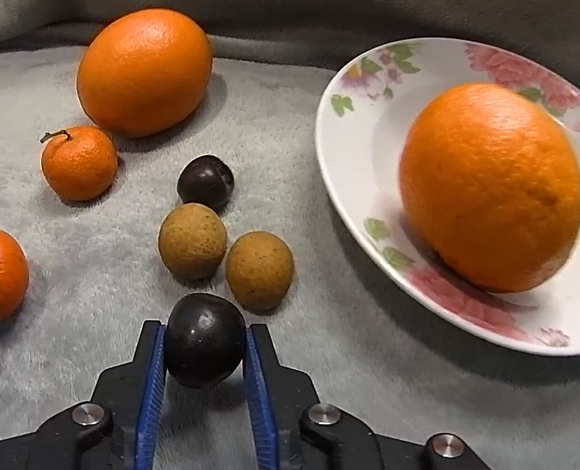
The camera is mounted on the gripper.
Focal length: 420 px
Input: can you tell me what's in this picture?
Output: a gripper has a dark round fruit between its jaws, with orange, tan and dark fruits on a grey fuzzy cloth and another big orange fruit on a floral plate.
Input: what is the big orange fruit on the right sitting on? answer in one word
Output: plate
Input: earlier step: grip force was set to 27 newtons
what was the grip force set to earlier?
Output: 27 newtons
Input: Looking at this photo, what's the depth of the dark plum at <204, 339>, in cm?
Output: ~11 cm
Input: Would you say the spot at pixel <2, 61> or the spot at pixel <336, 287> is farther from the camera?
Output: The spot at pixel <2, 61>
